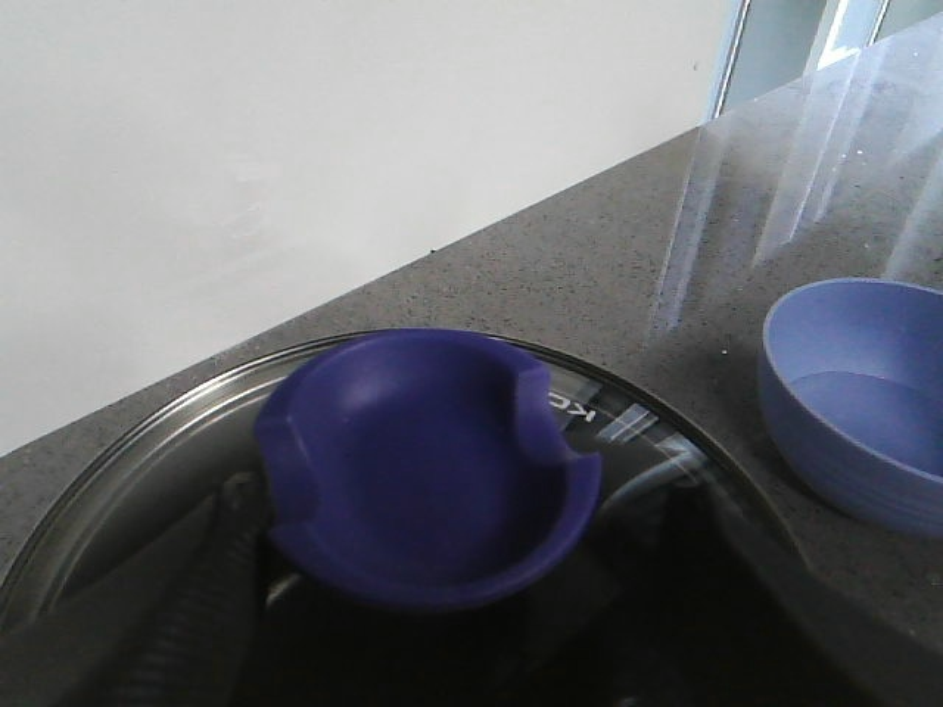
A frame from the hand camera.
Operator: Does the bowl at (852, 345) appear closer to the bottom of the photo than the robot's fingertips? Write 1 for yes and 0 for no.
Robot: 0.
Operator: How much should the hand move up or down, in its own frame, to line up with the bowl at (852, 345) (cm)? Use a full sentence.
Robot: The TCP, moving up or down in the gripper frame to center on the bowl at (852, 345), needs to go 7.9 cm down.
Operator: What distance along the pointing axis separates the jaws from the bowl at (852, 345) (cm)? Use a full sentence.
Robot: For the fingertips to be even with the bowl at (852, 345), the arm must advance 27.0 cm.
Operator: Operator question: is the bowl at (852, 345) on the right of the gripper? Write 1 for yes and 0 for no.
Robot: 1
